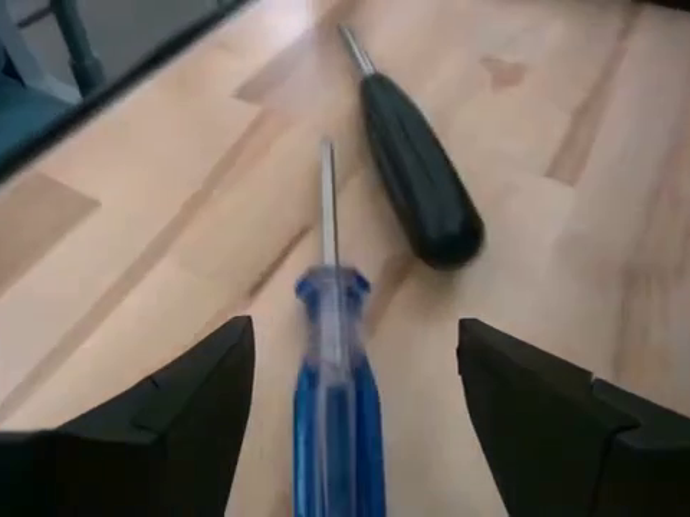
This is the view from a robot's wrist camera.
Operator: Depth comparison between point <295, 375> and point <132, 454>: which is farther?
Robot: point <295, 375>
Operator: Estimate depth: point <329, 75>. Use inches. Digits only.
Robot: 9.9
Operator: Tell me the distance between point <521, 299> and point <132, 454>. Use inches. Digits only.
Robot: 5.9
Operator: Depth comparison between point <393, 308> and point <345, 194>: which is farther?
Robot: point <345, 194>
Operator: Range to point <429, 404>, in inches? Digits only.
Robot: 5.8
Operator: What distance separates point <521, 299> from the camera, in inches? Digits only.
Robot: 6.7
